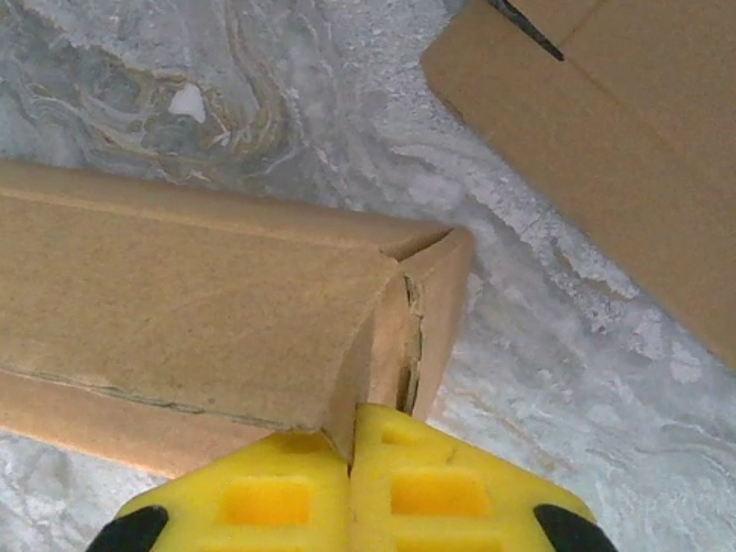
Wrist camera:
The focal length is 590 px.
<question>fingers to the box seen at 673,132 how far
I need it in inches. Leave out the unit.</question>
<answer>8.0</answer>
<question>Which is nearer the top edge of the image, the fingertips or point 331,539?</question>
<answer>the fingertips</answer>
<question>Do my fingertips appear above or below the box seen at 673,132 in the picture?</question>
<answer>below</answer>
